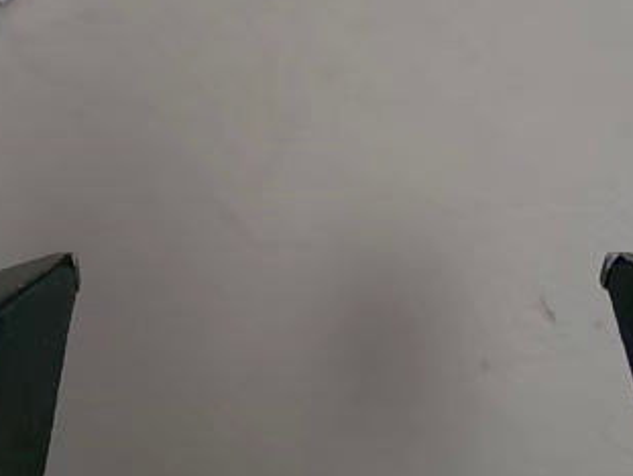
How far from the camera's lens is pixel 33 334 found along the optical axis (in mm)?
84

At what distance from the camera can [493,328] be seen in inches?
6.01

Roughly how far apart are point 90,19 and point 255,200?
5.9cm

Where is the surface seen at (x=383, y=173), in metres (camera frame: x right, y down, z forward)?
(0.014, -0.013, 0.168)

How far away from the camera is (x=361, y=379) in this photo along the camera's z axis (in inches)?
5.97

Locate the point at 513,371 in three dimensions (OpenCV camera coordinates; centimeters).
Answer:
(3.5, 2.4, 14.7)

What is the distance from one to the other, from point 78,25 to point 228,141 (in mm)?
46

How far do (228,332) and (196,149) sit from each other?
1.62 inches

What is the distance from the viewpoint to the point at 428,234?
0.16m

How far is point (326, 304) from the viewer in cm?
16.0

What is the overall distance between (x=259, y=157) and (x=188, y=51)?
0.03 meters

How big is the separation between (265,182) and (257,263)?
0.02 metres

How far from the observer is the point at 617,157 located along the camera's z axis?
0.546ft

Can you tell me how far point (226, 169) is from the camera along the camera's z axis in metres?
0.17

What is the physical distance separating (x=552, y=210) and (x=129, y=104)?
92 mm

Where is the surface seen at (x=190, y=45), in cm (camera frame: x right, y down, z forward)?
(-2.8, -4.3, 17.8)

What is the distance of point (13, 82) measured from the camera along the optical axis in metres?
0.18

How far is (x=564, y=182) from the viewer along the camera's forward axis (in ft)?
0.54
